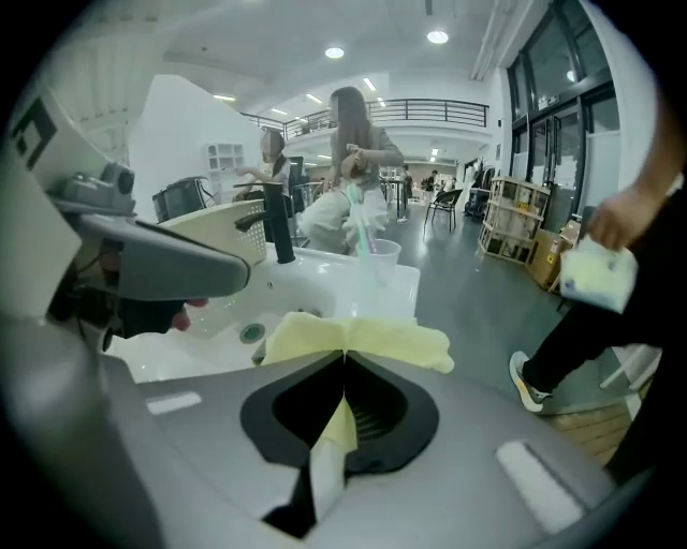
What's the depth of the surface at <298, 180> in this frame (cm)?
148.9 cm, roughly.

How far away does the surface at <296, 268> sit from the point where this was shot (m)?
0.346 m or so.

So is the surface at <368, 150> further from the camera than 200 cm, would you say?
No

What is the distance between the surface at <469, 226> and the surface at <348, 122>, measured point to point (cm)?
About 299.5 cm apart.

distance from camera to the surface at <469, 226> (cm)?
Around 257.4 cm.

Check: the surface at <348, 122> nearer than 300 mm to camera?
No

